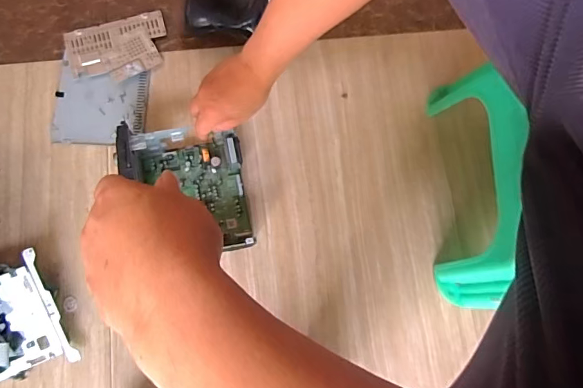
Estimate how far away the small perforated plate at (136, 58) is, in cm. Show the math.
Edge pixels: (111, 73), (161, 57)
Real size: about 9.3 cm
Apparent size = sqrt((161 - 111)^2 + (73 - 57)^2) = 52 px
Focal length: about 420 px
Distance = focal length * real size / apparent size = 420 * 9.3 / 52 = 75.1 cm
